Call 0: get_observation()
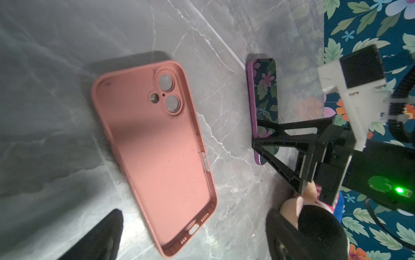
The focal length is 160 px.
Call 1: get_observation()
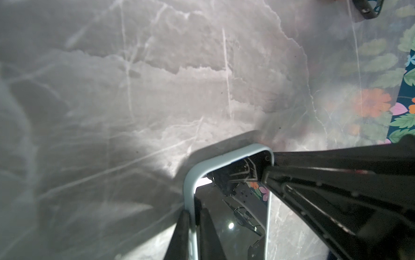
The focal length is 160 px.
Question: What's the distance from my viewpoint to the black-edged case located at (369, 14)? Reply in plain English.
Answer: About 211 mm from the camera.

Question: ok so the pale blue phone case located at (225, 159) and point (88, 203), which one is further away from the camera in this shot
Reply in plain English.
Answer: Looks like the pale blue phone case located at (225, 159).

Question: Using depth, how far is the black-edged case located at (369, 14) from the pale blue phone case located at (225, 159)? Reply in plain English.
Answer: Estimated: 266 mm.

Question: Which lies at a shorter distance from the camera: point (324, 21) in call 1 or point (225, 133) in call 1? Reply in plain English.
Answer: Pretty sure it's point (225, 133) in call 1.

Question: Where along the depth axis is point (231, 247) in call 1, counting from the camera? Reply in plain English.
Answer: Approximately 122 mm.

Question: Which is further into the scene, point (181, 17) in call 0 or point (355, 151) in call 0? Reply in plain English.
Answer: Point (355, 151) in call 0 is more distant.

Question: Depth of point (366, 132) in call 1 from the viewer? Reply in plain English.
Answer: Roughly 346 mm.

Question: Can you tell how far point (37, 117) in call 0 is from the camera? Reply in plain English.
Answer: That's 82 mm.

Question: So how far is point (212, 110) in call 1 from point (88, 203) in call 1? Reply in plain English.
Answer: Approximately 77 mm.

